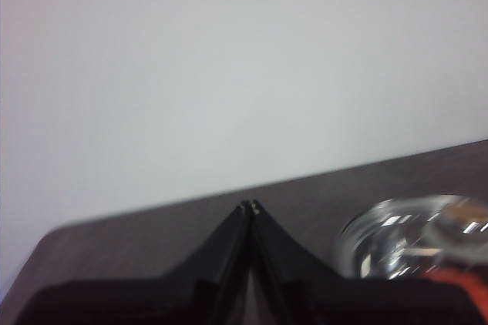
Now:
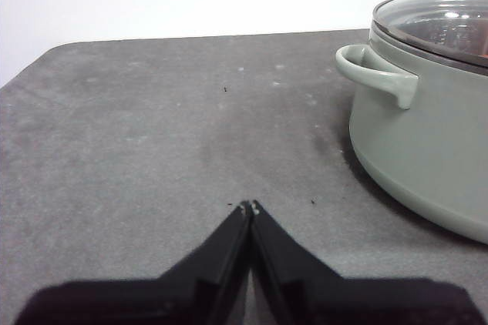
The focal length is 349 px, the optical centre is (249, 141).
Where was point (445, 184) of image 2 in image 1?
out of view
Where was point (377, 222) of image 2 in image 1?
out of view
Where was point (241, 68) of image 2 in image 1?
hidden
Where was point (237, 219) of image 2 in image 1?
on the gripper
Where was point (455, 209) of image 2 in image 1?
out of view
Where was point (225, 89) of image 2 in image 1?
hidden
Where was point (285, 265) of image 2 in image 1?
on the gripper
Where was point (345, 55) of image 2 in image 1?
hidden
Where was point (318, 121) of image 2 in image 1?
hidden
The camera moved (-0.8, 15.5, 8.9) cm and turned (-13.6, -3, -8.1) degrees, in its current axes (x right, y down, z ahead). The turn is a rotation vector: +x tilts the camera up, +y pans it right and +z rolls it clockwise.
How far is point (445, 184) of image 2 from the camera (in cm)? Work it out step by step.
Match in image 1: out of view, so can't triangulate
Depth ~ 24.4 cm
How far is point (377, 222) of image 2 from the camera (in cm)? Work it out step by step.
Match in image 1: out of view, so can't triangulate
Depth ~ 29.0 cm
